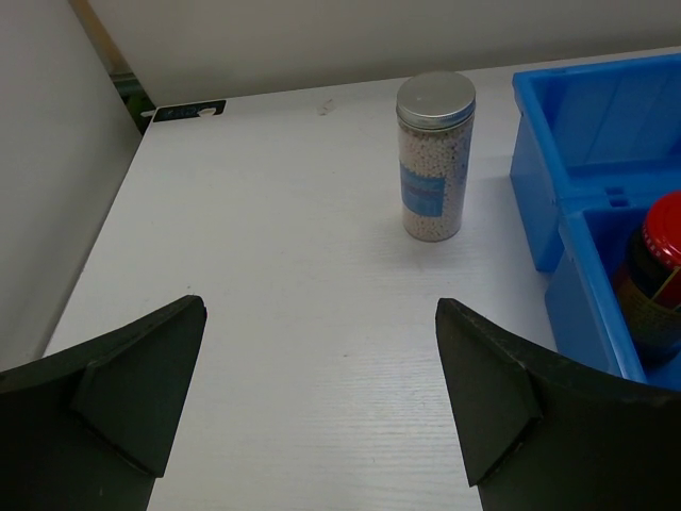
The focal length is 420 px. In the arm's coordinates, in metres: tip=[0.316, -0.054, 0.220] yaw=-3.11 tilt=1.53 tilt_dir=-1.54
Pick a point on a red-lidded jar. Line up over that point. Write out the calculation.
Red-lidded jar: at (646, 282)
Spot straight below the gripper: (362, 447)
Offset right in the image ≈ 0.179 m
Offset up in the image ≈ 0.059 m
Image right, in the arm's axes = (cos(yaw), sin(yaw)) = (cos(-3.11), sin(-3.11)) = (-1.000, -0.032)
Image up, in the arm's axes = (-sin(yaw), cos(yaw)) = (0.032, -1.000)
Move = offset right × image right + offset up × image up = 0.179 × (-1.000, -0.032) + 0.059 × (0.032, -1.000) = (-0.177, -0.065) m
New position = tip + move = (0.316, -0.054) + (-0.177, -0.065) = (0.139, -0.119) m
Length of the move = √((-0.177)² + (-0.065)²) = 0.189 m
Lined up already (within 0.02 m)? 0.189 ≥ 0.02, so no
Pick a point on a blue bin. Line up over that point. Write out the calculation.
Blue bin: at (597, 154)
Spot straight below the gripper: (362, 447)
Offset right in the image ≈ 0.254 m
Offset up in the image ≈ 0.264 m
Image right, in the arm's axes = (cos(yaw), sin(yaw)) = (cos(-3.11), sin(-3.11)) = (-1.000, -0.032)
Image up, in the arm's axes = (-sin(yaw), cos(yaw)) = (0.032, -1.000)
Move = offset right × image right + offset up × image up = 0.254 × (-1.000, -0.032) + 0.264 × (0.032, -1.000) = (-0.246, -0.272) m
New position = tip + move = (0.316, -0.054) + (-0.246, -0.272) = (0.070, -0.326) m
Length of the move = √((-0.246)² + (-0.272)²) = 0.367 m
Lined up already (within 0.02 m)? 0.367 ≥ 0.02, so no
